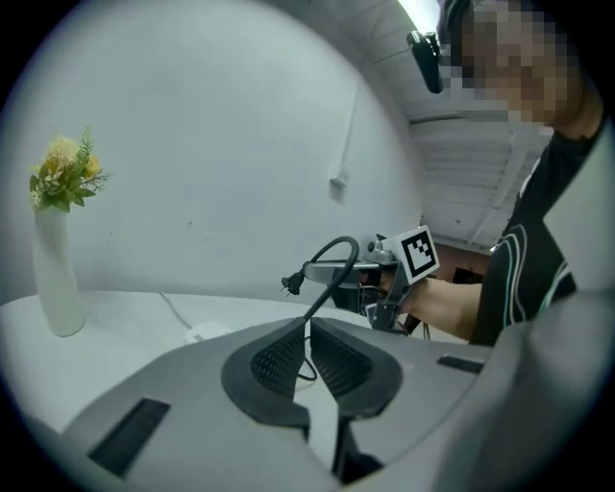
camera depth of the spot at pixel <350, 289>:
206 millimeters
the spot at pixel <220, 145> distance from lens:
347 millimeters
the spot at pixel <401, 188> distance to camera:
1168 millimeters
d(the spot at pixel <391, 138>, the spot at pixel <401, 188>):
459 millimeters
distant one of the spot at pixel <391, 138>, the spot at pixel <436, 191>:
the spot at pixel <436, 191>
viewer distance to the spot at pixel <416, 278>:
159 millimeters
